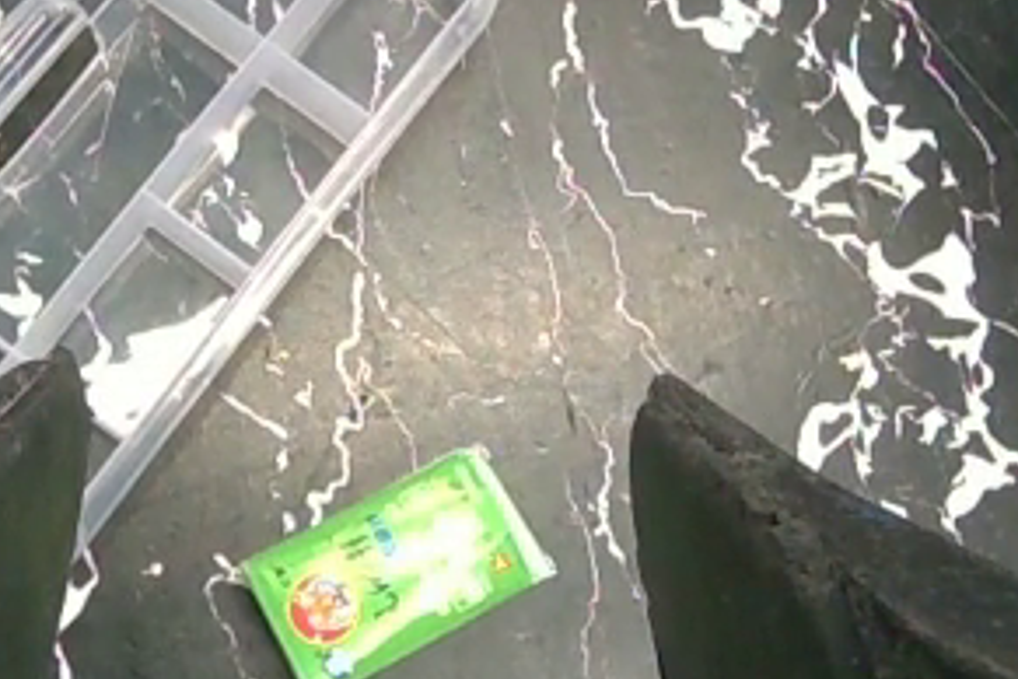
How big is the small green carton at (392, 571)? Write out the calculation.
True span ≈ 5.8 cm
Opposite edges: (277, 635), (513, 505)
Apparent span = √((513 - 277)² + (635 - 505)²) = 269 px
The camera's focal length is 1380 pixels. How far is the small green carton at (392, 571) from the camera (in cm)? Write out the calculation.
Depth = focal length · true span / apparent span = 1380 · 5.8 / 269 = 29.8 cm
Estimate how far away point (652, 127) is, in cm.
34.5
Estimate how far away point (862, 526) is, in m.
0.099
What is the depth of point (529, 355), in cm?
32.9
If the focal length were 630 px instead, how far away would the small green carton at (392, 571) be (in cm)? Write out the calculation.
Depth = focal length · true span / apparent span = 630 · 5.8 / 269 = 13.6 cm
